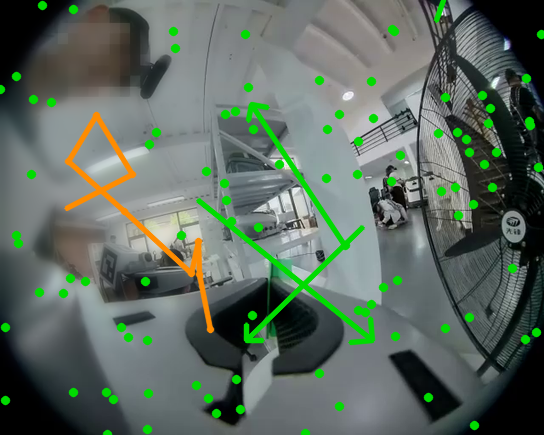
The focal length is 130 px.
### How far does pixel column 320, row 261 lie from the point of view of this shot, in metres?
That's 2.11 meters.

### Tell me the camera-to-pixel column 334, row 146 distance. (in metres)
That's 0.55 meters.

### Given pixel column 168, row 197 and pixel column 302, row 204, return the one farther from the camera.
Pixel column 302, row 204.

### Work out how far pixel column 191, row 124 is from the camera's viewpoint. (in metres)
About 1.57 meters.

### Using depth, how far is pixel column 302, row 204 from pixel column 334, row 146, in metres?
Approximately 5.36 meters.

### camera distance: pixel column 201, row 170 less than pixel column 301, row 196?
yes

